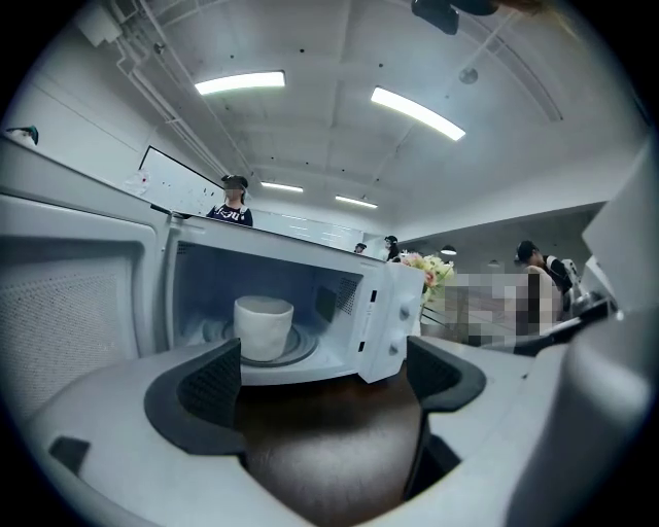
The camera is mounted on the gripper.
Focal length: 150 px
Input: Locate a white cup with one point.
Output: (265, 328)
